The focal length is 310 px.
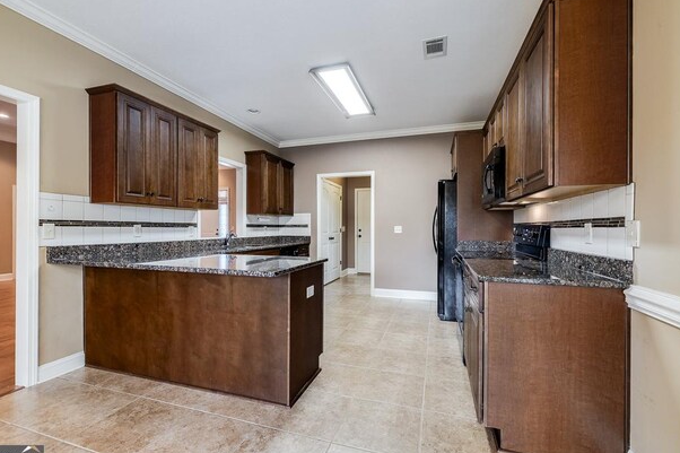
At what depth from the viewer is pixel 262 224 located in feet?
17.8

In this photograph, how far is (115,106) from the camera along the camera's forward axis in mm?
2570

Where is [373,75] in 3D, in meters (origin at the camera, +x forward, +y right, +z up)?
(3.30, 0.35, 1.61)

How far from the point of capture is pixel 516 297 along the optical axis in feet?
5.45

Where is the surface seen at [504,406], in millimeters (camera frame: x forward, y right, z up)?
(1662, 876, -960)

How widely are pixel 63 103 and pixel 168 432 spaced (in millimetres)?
2625

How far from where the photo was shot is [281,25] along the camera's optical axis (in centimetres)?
248

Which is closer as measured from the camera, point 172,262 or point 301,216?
point 172,262

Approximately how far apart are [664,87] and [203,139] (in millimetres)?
3735

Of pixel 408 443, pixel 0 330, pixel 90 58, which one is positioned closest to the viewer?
pixel 408 443

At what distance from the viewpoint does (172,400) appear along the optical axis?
211cm

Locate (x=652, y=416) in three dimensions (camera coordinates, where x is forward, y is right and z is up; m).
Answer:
(1.36, 1.35, -0.82)

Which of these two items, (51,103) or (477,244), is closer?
(51,103)

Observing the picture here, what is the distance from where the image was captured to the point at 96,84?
2711 millimetres

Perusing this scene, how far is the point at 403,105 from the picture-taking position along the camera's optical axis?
409cm

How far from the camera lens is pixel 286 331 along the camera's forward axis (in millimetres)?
2024

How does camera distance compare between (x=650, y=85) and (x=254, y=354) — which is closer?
(x=650, y=85)

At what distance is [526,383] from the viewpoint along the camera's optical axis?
1632mm

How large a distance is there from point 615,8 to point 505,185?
1275mm

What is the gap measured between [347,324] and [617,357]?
8.78 feet

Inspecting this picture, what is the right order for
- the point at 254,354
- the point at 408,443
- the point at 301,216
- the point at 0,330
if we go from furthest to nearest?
the point at 301,216 > the point at 0,330 > the point at 254,354 > the point at 408,443

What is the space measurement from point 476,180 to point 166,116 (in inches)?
139

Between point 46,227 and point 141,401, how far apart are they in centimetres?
151
